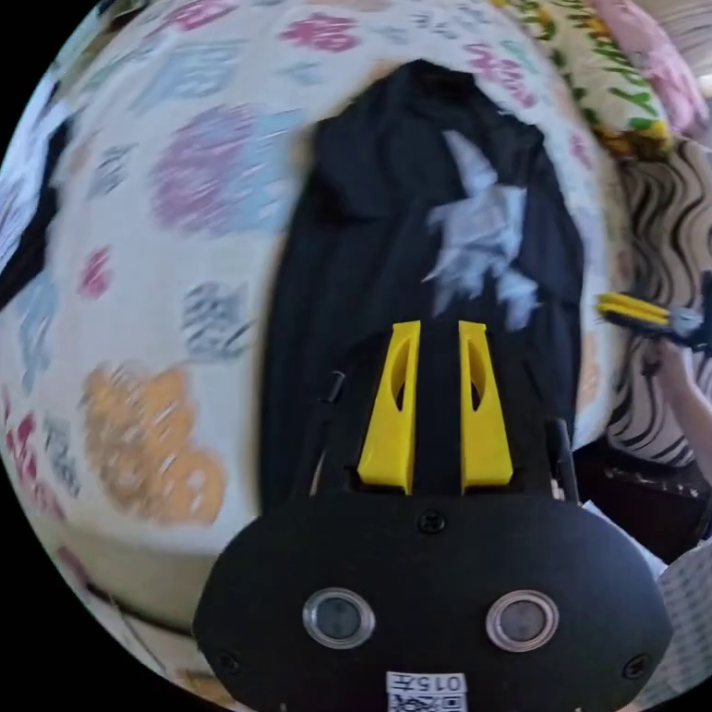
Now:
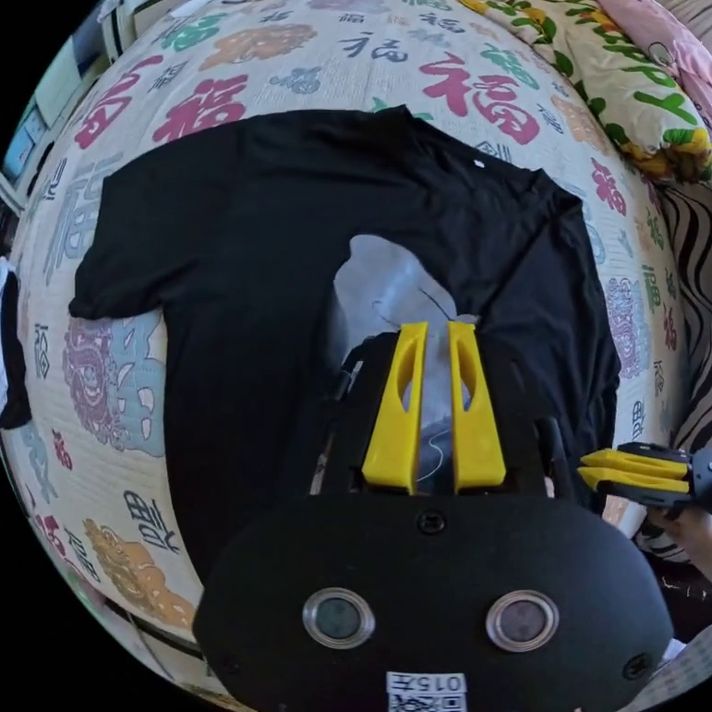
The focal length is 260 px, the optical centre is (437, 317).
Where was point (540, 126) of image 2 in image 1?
[536, 100]
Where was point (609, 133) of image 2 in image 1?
[586, 114]
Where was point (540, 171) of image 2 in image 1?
[533, 125]
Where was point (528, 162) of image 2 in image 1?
[529, 121]
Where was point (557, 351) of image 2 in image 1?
[547, 231]
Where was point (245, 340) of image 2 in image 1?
[384, 165]
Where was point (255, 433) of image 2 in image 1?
[385, 219]
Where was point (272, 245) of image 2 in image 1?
[397, 123]
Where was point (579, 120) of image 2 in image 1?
[564, 101]
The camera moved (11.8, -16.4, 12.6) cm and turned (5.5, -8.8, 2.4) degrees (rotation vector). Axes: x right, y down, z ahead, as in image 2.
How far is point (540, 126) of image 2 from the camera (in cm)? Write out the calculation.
Same point in image 1: (536, 100)
Lens distortion: too large to triangulate
Estimated depth: about 37.0 cm
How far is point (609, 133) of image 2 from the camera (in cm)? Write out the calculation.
Same point in image 1: (586, 114)
Lens distortion: too large to triangulate
Estimated depth: about 50.9 cm
